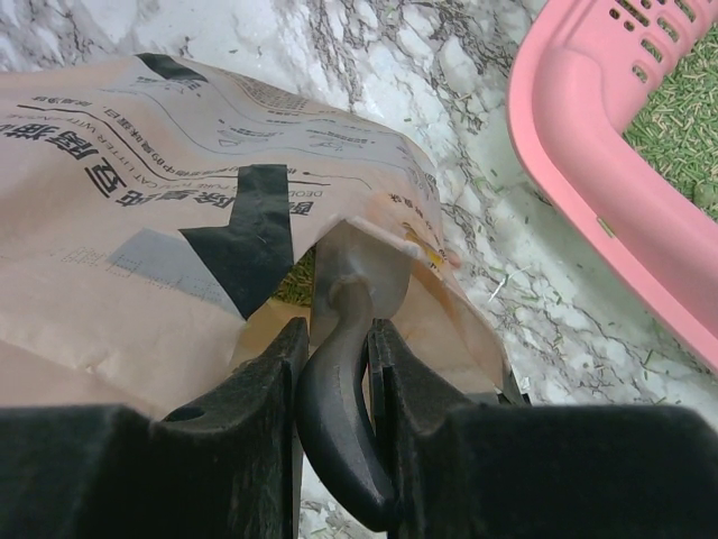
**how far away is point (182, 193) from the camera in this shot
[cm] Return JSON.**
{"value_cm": 16.4}

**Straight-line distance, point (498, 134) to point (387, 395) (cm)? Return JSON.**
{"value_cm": 27.3}

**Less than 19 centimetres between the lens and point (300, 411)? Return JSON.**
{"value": true}

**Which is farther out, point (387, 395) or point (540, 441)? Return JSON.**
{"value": "point (387, 395)"}

